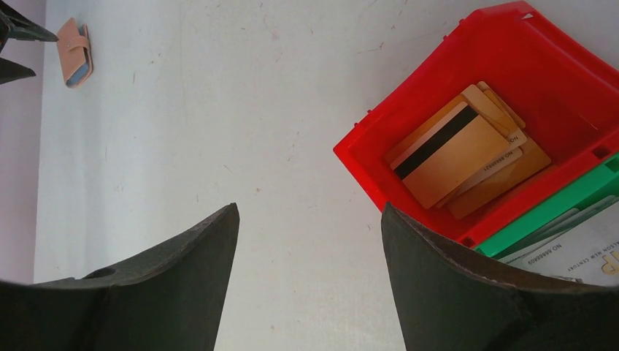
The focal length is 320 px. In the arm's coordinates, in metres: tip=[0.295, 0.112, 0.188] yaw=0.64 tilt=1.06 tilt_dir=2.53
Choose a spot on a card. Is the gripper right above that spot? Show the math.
Card: pixel (497, 184)
Going straight down, the gripper lands at: (399, 206)
Gap right in the picture ≈ 0.084 m
Gap up in the picture ≈ 0.019 m
Picture right, in the arm's axes = (cos(yaw), sin(yaw)) = (cos(0.64), sin(0.64)) = (0.802, 0.597)
Picture up, in the arm's axes = (-sin(yaw), cos(yaw)) = (-0.597, 0.802)
Move = gap right × picture right + gap up × picture up = 0.084 × (0.802, 0.597) + 0.019 × (-0.597, 0.802) = (0.056, 0.065) m
Target = tip + move = (0.295, 0.112) + (0.056, 0.065) = (0.351, 0.177) m
Distance to move = √(0.056² + 0.065²) = 0.086 m
Lined up (within 0.02 m)? 0.086 ≥ 0.02, so no
